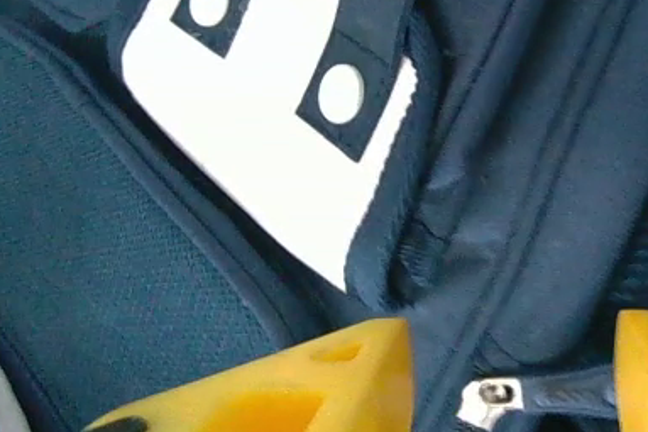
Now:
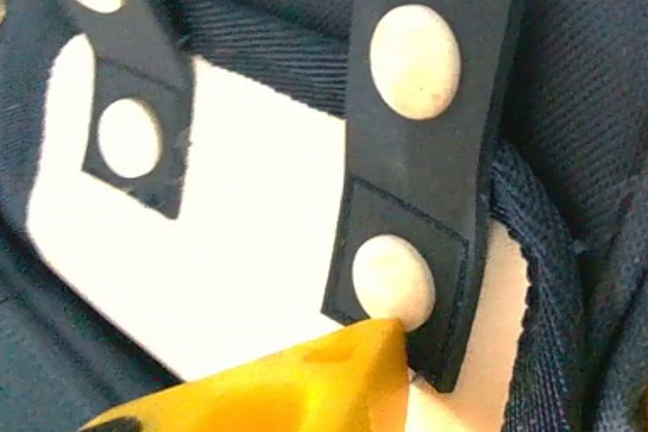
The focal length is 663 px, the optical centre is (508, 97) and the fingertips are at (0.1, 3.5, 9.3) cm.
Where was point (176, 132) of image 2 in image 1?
[240, 0]
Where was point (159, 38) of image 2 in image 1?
out of view
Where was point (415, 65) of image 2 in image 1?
out of view
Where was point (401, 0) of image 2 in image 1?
out of view
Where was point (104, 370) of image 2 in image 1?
[149, 155]
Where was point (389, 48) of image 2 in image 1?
out of view
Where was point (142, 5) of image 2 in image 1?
out of view
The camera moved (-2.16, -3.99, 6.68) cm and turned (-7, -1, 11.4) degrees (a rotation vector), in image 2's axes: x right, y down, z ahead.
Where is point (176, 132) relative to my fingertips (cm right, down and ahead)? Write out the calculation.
In image 1: (240, 0)
Lens distortion: small
Corrected for the turn = (240, 0) rotated by (7, 1, -11.4) degrees = (226, -28)
Shift in y = -28 − 132 = -160 px
Pixels from centre = -28 − 97 = -125 px
Depth = (focal length × move down − pixels from centre × move ahead) / shift = (663 × (-3.99) − (-125) × 6.68) / (-160) = (-2645.37 − (-835)) / (-160) = -1810.37 / (-160) = 11.3 cm
Right of the camera = (x − centre x) × depth / focal length = (176 − 508) × 11.3 / 663 = -5.7 cm
Down from the camera = (y − centre y) × depth / focal length = (132 − 97) × 11.3 / 663 = 0.6 cm
From the fingertips = (right, down, depth) − fingertips = (-5.7, 0.6, 11.3) − (0.1, 3.5, 9.3) = (-5.8, -2.9, 2.0) cm
Between the fingers? no
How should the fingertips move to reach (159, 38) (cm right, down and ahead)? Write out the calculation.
In image 1: out of view, so can't triangulate
Estimated depth ≈ 10.1 cm
Right of the camera = (x − centre x) × depth / focal length = (159 − 508) × 10.1 / 663 = -5.3 cm
Down from the camera = (y − centre y) × depth / focal length = (38 − 97) × 10.1 / 663 = -0.9 cm
From the fingertips = (right, down, depth) − fingertips = (-5.3, -0.9, 10.1) − (0.1, 3.5, 9.3) = (-5.4, -4.4, 0.8) cm
Between the fingers? no
